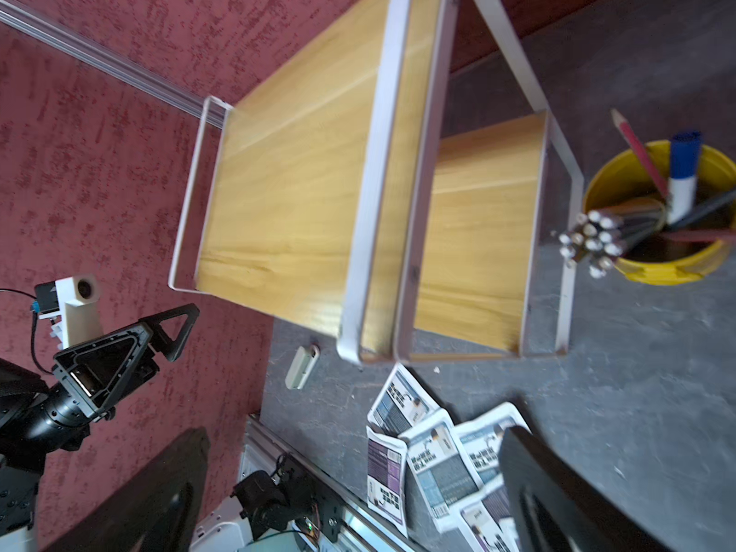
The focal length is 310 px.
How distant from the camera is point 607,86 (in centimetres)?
39.1

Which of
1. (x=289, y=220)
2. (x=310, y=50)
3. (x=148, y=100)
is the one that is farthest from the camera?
(x=148, y=100)

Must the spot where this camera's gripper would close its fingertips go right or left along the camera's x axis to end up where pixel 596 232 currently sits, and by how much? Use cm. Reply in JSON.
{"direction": "right", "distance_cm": 16.4}

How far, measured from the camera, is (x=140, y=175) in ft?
2.187

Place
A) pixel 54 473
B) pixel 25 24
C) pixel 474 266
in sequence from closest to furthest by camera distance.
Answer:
pixel 474 266, pixel 25 24, pixel 54 473

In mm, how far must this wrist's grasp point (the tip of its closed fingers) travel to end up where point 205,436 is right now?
46

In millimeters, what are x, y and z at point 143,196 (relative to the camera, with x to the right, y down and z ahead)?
(-516, -171, 671)

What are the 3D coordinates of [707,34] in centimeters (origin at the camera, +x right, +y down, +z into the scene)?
(34.9, -23.2, 33.7)

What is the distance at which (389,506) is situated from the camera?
1.607 feet

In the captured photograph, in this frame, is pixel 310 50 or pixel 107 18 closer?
pixel 310 50

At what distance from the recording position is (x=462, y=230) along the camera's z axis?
0.313 meters

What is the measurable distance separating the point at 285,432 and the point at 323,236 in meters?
0.684

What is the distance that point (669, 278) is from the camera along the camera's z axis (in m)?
0.281

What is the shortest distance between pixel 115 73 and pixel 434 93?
0.814 m

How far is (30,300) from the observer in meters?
0.546

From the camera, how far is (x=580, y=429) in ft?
1.189

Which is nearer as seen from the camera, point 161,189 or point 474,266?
point 474,266

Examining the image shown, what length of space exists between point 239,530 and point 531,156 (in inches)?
25.19

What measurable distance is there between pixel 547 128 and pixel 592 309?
207 millimetres

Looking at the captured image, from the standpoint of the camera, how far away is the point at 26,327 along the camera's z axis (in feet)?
1.782

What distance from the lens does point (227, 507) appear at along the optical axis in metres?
0.529

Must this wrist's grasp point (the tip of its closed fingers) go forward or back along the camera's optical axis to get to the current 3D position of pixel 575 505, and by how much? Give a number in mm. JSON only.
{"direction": "back", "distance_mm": 26}

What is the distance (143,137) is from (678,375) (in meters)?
0.963

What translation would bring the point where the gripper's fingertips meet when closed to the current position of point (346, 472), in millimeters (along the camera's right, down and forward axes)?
(-38, 294, 490)

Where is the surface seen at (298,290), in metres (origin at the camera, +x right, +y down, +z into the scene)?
(-0.045, 0.008, 0.193)

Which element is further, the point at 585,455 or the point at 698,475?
the point at 585,455

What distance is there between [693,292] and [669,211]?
0.098 meters
